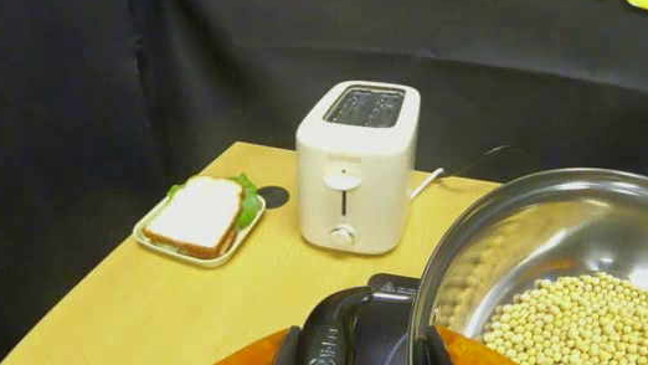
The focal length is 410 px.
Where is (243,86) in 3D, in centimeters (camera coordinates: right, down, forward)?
(-14.6, -19.2, 68.0)

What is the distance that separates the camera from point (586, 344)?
6.51 inches

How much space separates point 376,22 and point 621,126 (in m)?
0.463

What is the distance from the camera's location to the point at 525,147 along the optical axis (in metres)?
0.605

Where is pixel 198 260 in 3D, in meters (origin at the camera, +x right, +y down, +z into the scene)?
(-0.139, 0.097, 0.413)

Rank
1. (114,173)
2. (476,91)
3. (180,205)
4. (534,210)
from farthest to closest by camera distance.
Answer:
(114,173) → (476,91) → (180,205) → (534,210)

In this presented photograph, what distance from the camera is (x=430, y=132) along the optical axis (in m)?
0.638

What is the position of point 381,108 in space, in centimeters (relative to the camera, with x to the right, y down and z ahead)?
(6.5, -9.6, 44.3)

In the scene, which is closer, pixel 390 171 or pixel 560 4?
pixel 390 171

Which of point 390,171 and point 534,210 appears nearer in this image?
point 534,210

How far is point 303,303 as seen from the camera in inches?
14.78

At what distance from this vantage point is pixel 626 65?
0.479m

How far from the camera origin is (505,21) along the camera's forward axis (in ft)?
1.691

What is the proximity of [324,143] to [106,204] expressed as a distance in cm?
54.7

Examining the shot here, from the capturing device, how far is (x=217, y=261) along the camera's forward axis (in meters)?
0.413

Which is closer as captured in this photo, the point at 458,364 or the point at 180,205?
the point at 458,364

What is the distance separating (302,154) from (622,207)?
29.0cm

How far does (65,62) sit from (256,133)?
39.1 centimetres

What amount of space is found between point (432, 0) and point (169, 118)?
1.785ft

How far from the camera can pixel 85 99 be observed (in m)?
0.603

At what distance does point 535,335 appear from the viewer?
0.178m

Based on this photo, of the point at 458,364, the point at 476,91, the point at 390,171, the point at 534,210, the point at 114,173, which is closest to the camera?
the point at 458,364

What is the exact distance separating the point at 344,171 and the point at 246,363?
0.931ft
